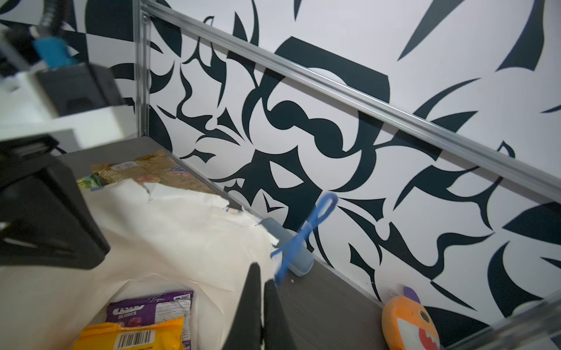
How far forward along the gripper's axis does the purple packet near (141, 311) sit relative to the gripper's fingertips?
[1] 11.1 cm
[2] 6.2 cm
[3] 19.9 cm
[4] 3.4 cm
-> [1]
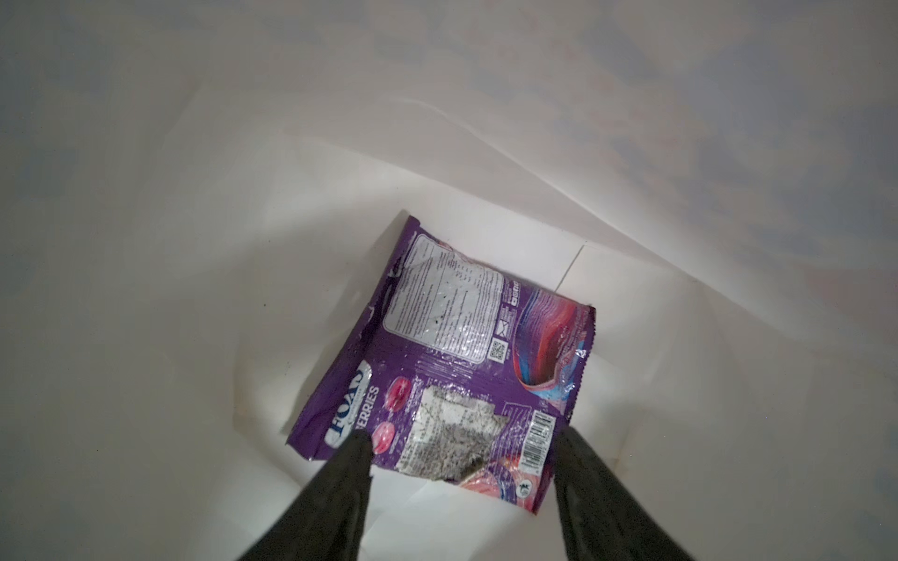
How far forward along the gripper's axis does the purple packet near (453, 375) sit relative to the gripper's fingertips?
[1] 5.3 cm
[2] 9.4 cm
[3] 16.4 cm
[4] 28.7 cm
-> [2]
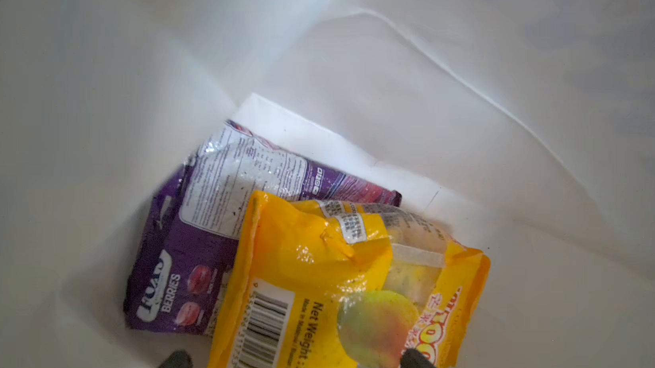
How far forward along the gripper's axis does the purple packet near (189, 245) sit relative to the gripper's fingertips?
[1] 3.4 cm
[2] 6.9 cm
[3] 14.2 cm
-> [2]
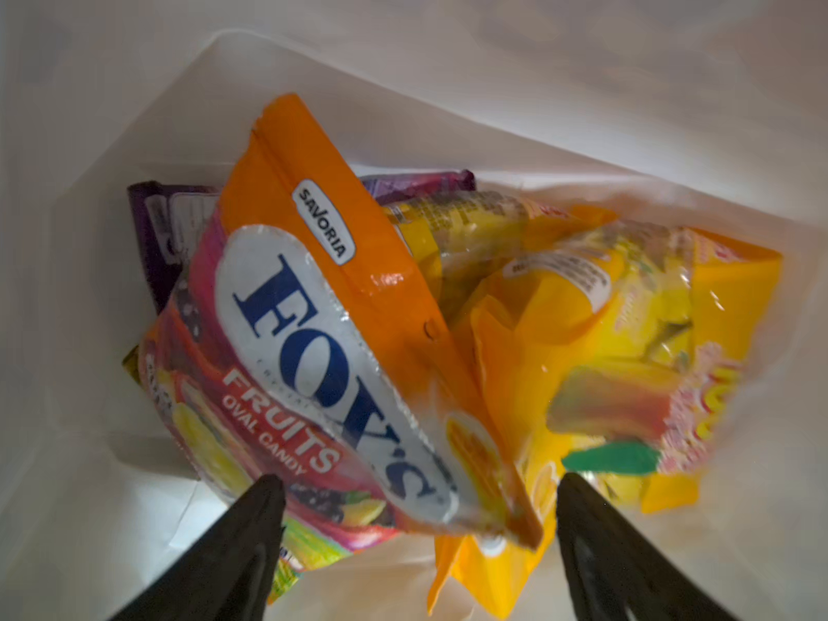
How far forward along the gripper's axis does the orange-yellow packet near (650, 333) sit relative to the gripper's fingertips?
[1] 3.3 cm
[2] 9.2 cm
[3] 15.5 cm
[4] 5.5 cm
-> [4]
